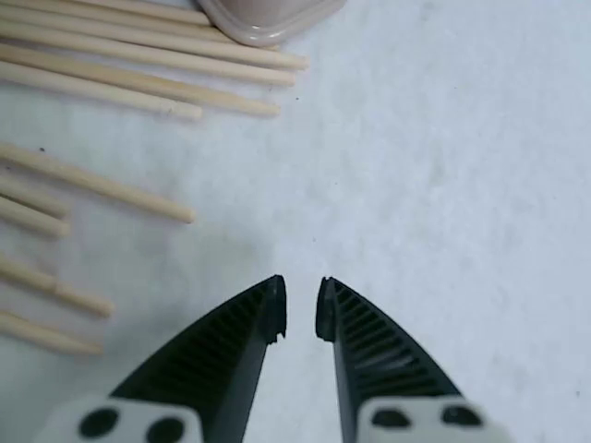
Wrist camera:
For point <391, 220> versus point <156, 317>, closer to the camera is point <156, 317>.
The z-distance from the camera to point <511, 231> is 26.0 cm.
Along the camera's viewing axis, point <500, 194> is 26.1 cm out.
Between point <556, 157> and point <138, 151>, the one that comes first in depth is point <138, 151>.
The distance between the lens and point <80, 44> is 19.1 cm.
